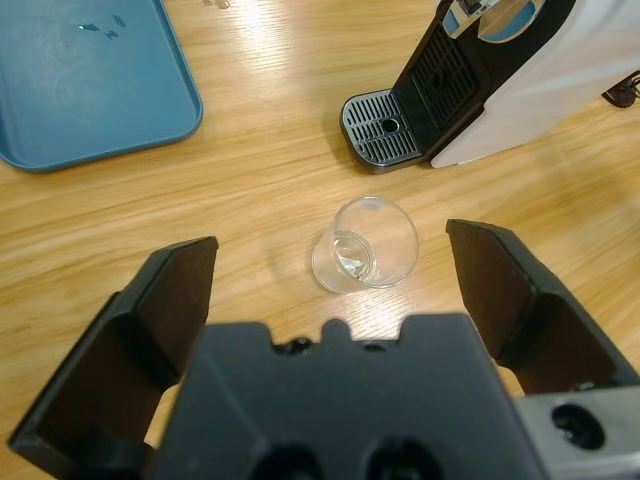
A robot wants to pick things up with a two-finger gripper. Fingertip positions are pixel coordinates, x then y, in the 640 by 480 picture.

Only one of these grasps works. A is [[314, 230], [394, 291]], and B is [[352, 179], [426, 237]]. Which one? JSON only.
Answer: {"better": "A", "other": "slips"}

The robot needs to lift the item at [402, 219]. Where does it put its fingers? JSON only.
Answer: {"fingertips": [[334, 203], [392, 294]]}

